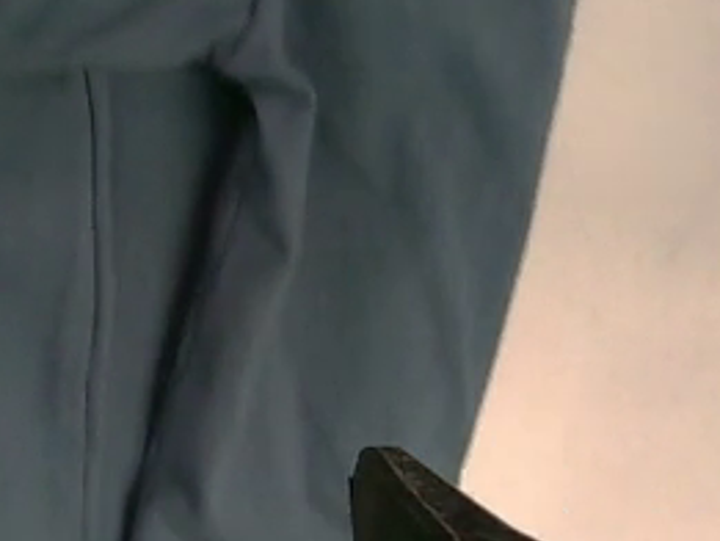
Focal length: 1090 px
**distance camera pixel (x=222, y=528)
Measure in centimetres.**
Around 29 cm.

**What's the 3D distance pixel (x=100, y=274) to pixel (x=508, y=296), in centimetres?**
Roughly 13 cm.

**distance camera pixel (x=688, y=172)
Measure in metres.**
Around 0.37 m.

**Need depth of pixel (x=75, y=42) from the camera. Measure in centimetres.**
I'd say 23 cm.

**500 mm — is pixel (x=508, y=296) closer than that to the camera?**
Yep

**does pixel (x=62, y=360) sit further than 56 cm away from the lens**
Nope

